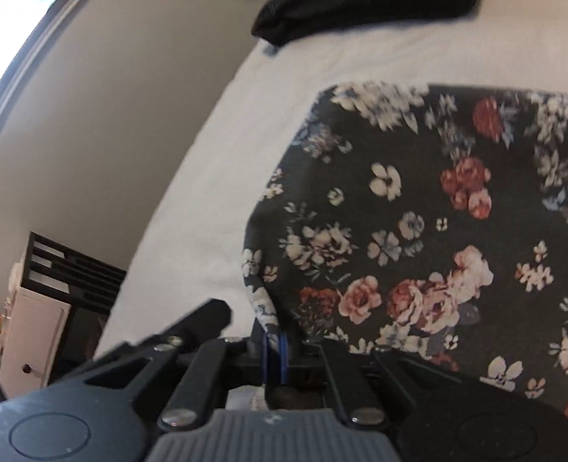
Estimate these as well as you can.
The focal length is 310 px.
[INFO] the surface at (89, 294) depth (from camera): 70.5cm
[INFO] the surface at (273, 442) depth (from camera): 4.9cm
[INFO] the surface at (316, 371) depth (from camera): 8.6cm
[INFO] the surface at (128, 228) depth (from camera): 113.5cm
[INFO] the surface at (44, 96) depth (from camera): 77.9cm
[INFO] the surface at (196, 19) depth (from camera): 102.9cm
